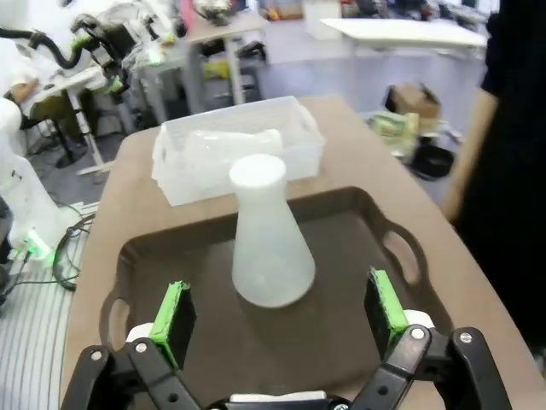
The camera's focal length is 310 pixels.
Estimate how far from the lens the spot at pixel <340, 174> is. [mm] Around 544 mm
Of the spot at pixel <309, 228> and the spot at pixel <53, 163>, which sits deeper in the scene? The spot at pixel <53, 163>
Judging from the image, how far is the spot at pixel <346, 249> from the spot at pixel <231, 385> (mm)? Around 233 mm
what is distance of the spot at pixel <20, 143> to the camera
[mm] Around 2646 mm
